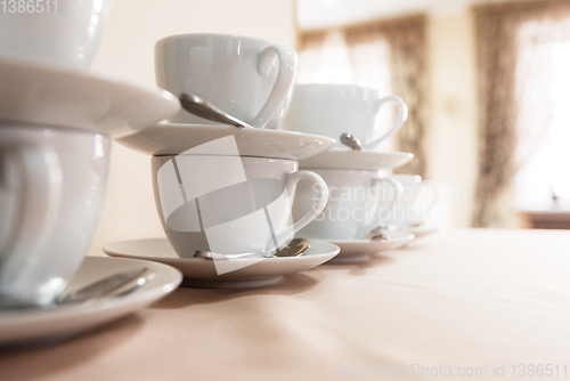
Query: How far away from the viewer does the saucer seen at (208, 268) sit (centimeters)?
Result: Somewhere near 37.2 cm.
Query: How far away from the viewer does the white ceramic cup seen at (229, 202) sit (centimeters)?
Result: Somewhere near 39.4 cm.
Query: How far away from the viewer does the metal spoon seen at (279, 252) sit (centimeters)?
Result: Somewhere near 43.1 cm.
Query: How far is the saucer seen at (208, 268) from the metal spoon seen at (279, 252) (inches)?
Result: roughly 2.9 in
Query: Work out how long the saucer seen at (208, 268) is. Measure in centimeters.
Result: 14.3 cm, roughly.
